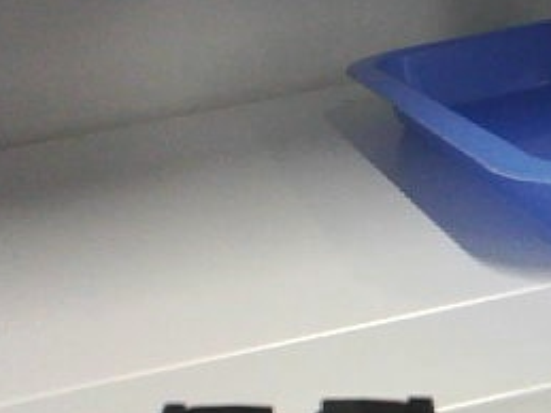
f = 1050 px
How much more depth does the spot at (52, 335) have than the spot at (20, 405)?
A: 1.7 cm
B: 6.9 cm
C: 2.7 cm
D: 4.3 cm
D
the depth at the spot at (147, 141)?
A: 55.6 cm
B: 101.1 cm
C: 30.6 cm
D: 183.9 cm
A
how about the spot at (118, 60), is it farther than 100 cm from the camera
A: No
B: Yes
A
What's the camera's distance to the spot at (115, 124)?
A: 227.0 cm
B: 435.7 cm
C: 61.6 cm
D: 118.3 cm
C
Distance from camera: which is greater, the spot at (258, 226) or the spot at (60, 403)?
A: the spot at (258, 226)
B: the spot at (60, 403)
A
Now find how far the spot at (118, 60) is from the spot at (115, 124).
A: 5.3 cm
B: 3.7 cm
B
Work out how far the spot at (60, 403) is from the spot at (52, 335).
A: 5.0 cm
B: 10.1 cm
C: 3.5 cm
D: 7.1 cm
A
